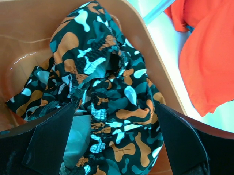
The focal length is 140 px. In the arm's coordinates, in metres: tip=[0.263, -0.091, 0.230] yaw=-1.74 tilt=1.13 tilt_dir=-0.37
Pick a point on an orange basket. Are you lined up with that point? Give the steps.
Orange basket: at (36, 29)
Where the gripper would land if lowered vertically: (91, 112)
Offset right in the picture ≈ -0.101 m
Offset up in the picture ≈ 0.137 m
Picture right, in the arm's axes = (cos(yaw), sin(yaw)) = (cos(-1.74), sin(-1.74)) = (-0.168, -0.986)
Picture up, in the arm's axes = (-sin(yaw), cos(yaw)) = (0.986, -0.168)
Move = offset right × picture right + offset up × picture up = -0.101 × (-0.168, -0.986) + 0.137 × (0.986, -0.168) = (0.152, 0.077) m
Target = tip + move = (0.263, -0.091) + (0.152, 0.077) = (0.415, -0.014) m
Length of the move = √(0.152² + 0.077²) = 0.170 m
Lined up (within 0.02 m)? 0.170 ≥ 0.02, so no
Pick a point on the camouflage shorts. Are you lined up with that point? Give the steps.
Camouflage shorts: at (109, 98)
Where the gripper would land if lowered vertically: (91, 112)
Offset right in the picture ≈ 0.029 m
Offset up in the picture ≈ 0.025 m
Picture right, in the arm's axes = (cos(yaw), sin(yaw)) = (cos(-1.74), sin(-1.74)) = (-0.168, -0.986)
Picture up, in the arm's axes = (-sin(yaw), cos(yaw)) = (0.986, -0.168)
Move = offset right × picture right + offset up × picture up = 0.029 × (-0.168, -0.986) + 0.025 × (0.986, -0.168) = (0.020, -0.033) m
Target = tip + move = (0.263, -0.091) + (0.020, -0.033) = (0.283, -0.124) m
Length of the move = √(0.020² + (-0.033)²) = 0.039 m
Lined up (within 0.02 m)? 0.039 ≥ 0.02, so no
